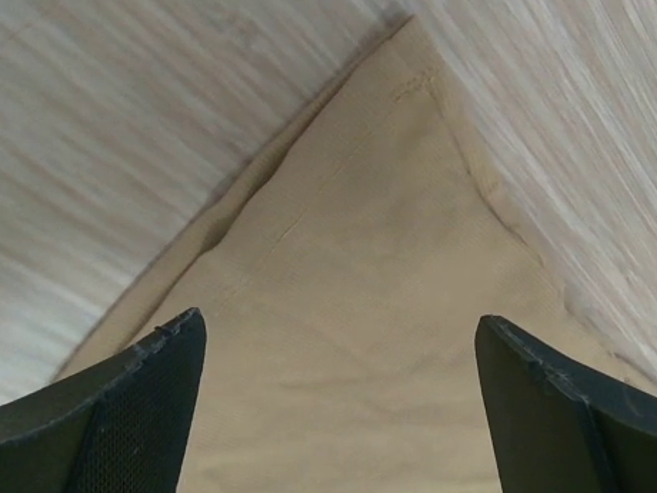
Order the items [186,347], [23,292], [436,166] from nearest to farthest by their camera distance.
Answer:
1. [186,347]
2. [23,292]
3. [436,166]

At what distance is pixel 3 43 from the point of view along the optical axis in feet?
0.441

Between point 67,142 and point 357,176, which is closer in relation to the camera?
point 67,142

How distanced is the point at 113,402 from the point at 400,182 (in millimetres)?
117

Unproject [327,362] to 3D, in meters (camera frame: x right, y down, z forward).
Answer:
(0.000, 0.042, 0.202)

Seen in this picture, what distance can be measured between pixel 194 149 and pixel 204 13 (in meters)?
0.036

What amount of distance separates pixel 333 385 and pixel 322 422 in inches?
0.67

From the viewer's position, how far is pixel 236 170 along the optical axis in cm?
16.5

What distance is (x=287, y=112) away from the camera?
163mm

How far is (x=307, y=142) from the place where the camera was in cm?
16.6

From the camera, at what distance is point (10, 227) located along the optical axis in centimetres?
15.0

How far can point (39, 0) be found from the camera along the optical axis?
0.438 ft

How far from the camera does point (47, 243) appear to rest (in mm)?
155

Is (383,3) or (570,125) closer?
(383,3)

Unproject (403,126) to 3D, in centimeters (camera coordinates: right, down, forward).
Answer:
(2.3, -3.7, 17.4)

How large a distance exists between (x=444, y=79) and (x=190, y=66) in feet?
0.252

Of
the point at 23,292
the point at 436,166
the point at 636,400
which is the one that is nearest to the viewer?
the point at 636,400

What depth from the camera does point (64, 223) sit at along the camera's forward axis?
154 millimetres

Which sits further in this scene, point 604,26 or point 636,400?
point 604,26

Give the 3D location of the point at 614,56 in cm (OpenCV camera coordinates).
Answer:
(10.2, -6.8, 19.4)

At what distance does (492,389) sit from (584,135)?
0.117 metres

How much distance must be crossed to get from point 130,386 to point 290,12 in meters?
0.106

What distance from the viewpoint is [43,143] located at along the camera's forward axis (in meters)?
0.145
